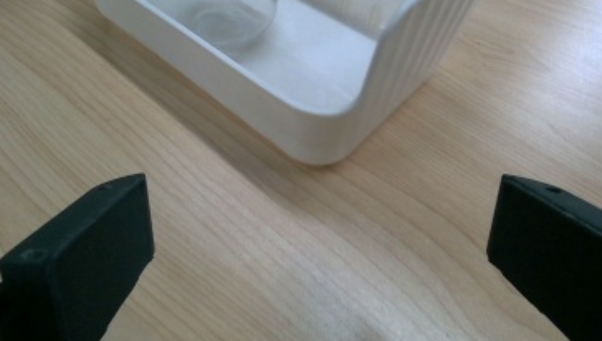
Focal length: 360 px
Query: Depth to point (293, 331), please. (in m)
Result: It's about 0.144m away.
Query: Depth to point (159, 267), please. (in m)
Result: It's about 0.155m away.
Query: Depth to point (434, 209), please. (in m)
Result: It's about 0.179m away.
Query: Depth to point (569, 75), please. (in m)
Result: It's about 0.241m away.
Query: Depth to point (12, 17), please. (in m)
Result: It's about 0.251m away.
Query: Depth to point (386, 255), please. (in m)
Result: It's about 0.164m away.
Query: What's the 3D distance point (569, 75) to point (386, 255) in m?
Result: 0.188m or so.
